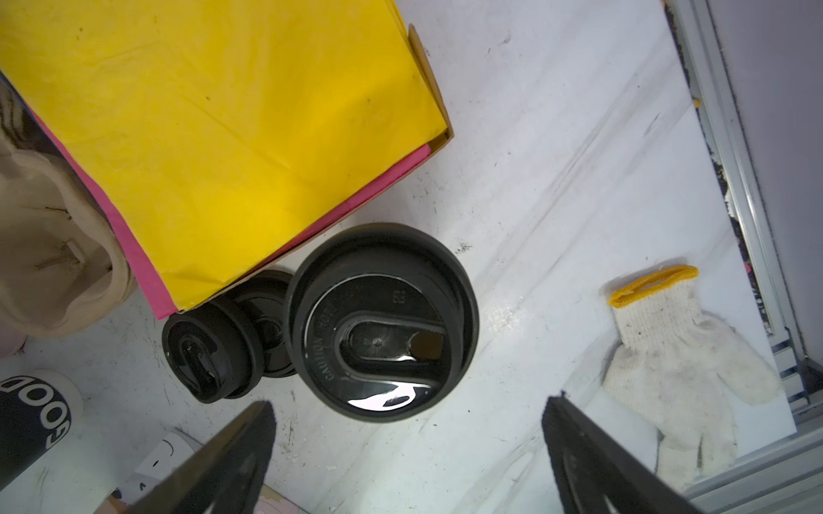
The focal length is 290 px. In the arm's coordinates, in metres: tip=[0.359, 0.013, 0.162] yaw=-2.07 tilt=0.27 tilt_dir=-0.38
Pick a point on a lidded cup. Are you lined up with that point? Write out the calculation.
Lidded cup: at (382, 324)
Going straight down, the gripper lands at: (410, 364)
Error right in the picture: about -0.012 m
Error up in the picture: about 0.017 m
Picture right, in the arm's axes = (cos(yaw), sin(yaw)) = (cos(-2.07), sin(-2.07)) = (-0.479, -0.878)
Picture up, in the arm's axes = (-sin(yaw), cos(yaw)) = (0.878, -0.479)
Move = error right * picture right + error up * picture up = -0.012 * (-0.479, -0.878) + 0.017 * (0.878, -0.479) = (0.021, 0.002) m
Target = tip + move = (0.359, 0.013) + (0.021, 0.002) = (0.380, 0.015) m
Distance to move = sqrt(0.021^2 + 0.002^2) = 0.021 m
Lined up (within 0.02 m)? 0.021 >= 0.02, so no
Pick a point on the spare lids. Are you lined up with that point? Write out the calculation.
Spare lids: at (223, 352)
Going straight down, the gripper lands at: (410, 364)
Error right in the picture: about -0.139 m
Error up in the picture: about -0.040 m (as if seen from straight overhead; perspective puts the point's pixel above the landing spot)
Picture right, in the arm's axes = (cos(yaw), sin(yaw)) = (cos(-2.07), sin(-2.07)) = (-0.479, -0.878)
Picture up, in the arm's axes = (-sin(yaw), cos(yaw)) = (0.878, -0.479)
Move = error right * picture right + error up * picture up = -0.139 * (-0.479, -0.878) + (-0.040) * (0.878, -0.479) = (0.031, 0.141) m
Target = tip + move = (0.359, 0.013) + (0.031, 0.141) = (0.390, 0.154) m
Distance to move = sqrt(0.031^2 + 0.141^2) = 0.144 m
Lined up (within 0.02 m)? 0.144 >= 0.02, so no
